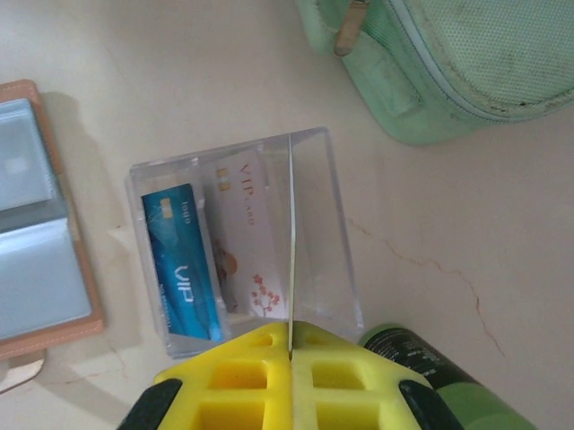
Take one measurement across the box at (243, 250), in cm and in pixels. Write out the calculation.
Physical size ~ 13.2 cm
Edge pixels: (143, 268), (345, 232)
Size in pixels = sqrt((345 - 143)**2 + (268 - 232)**2) = 205 px
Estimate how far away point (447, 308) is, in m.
0.24
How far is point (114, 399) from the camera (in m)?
0.22
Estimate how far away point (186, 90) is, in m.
0.22
